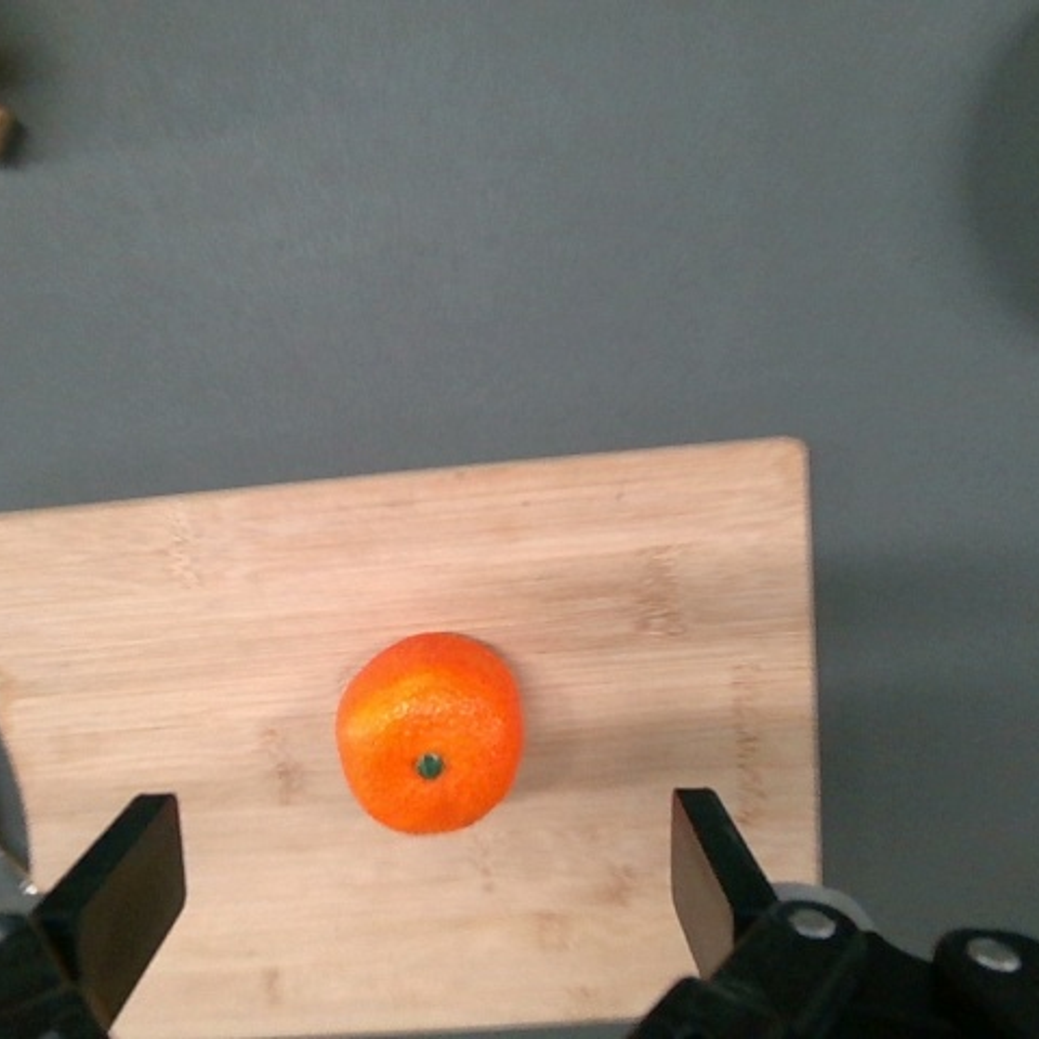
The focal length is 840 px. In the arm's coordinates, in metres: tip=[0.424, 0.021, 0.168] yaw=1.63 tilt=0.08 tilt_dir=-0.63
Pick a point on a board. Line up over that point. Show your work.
Board: pixel (650, 585)
Where the gripper would land: (476, 633)
Gap right in the picture ≈ 0.066 m
Gap up in the picture ≈ 0.016 m
Picture right, in the arm's axes = (cos(yaw), sin(yaw)) = (cos(1.63), sin(1.63)) = (-0.059, 0.998)
Picture up, in the arm's axes = (-sin(yaw), cos(yaw)) = (-0.998, -0.059)
Move = gap right · picture right + gap up · picture up = 0.066 · (-0.059, 0.998) + 0.016 · (-0.998, -0.059) = (-0.020, 0.065) m
New position = tip + move = (0.424, 0.021) + (-0.020, 0.065) = (0.404, 0.086) m
Length of the move = √((-0.020)² + 0.065²) = 0.068 m
Lined up before the move (within 0.02 m)? 0.068 ≥ 0.02, so no
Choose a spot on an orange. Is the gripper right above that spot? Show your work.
Orange: pixel (429, 732)
Where the gripper would land: (476, 633)
Gap right in the picture ≈ -0.013 m
Gap up in the picture ≈ -0.022 m
Picture right, in the arm's axes = (cos(yaw), sin(yaw)) = (cos(1.63), sin(1.63)) = (-0.059, 0.998)
Picture up, in the arm's axes = (-sin(yaw), cos(yaw)) = (-0.998, -0.059)
Move = gap right · picture right + gap up · picture up = -0.013 · (-0.059, 0.998) + (-0.022) · (-0.998, -0.059) = (0.023, -0.012) m
New position = tip + move = (0.424, 0.021) + (0.023, -0.012) = (0.447, 0.009) m
Length of the move = √(0.023² + (-0.012)²) = 0.026 m
Lined up (within 0.02 m)? 0.026 ≥ 0.02, so no
